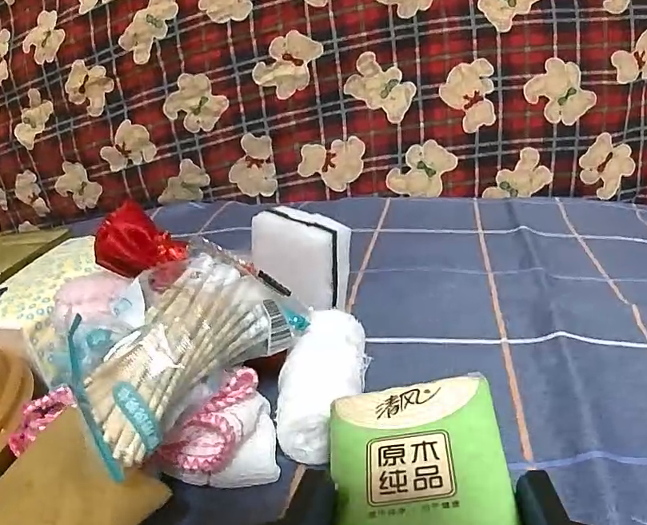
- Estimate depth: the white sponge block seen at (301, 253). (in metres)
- approx. 0.264 m
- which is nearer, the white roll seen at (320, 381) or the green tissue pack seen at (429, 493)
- the green tissue pack
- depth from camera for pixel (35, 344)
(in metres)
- approx. 0.223 m
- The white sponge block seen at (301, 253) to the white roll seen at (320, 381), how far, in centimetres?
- approx. 9.2 cm
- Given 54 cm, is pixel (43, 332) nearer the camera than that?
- yes
